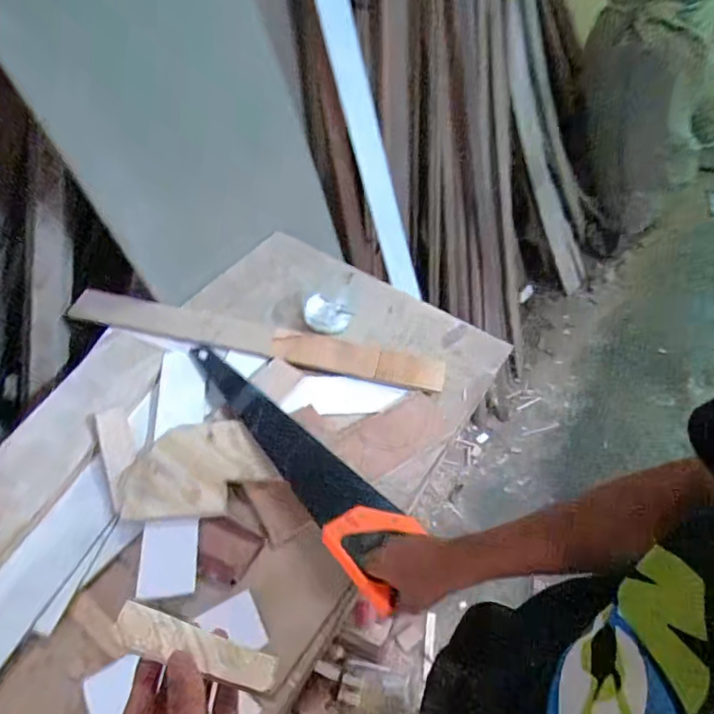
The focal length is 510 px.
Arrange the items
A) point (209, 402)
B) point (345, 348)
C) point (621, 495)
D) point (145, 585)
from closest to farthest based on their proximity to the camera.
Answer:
point (621, 495) < point (145, 585) < point (209, 402) < point (345, 348)

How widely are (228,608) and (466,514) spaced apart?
1.059 metres

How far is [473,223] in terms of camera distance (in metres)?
1.714

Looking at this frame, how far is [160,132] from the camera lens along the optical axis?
99.9 centimetres

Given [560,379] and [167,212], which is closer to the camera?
[167,212]

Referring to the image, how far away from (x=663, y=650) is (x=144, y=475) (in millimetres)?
624

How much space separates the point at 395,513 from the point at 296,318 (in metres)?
0.387

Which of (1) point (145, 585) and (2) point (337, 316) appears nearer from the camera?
(1) point (145, 585)

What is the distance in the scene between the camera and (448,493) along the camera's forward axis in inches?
62.81

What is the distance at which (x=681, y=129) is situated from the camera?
206.9cm

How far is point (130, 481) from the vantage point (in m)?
0.694

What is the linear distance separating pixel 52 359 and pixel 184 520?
0.458 meters

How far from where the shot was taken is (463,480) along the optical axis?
1.619 metres

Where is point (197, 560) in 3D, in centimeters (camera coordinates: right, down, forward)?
(-20.6, 26.4, 66.2)

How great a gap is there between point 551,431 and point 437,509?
1.664 feet

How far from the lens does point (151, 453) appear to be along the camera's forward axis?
0.729m

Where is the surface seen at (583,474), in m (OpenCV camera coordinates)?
(0.719, 0.373, 1.632)

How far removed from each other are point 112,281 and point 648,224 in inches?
93.59

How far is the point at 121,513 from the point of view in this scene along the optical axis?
2.203ft

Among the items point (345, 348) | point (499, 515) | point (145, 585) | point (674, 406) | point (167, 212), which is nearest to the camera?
point (145, 585)

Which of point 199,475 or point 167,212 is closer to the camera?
point 199,475

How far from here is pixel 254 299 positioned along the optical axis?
101.8 cm

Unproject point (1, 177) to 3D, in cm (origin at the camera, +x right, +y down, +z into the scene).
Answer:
(-55.3, -27.8, 79.6)
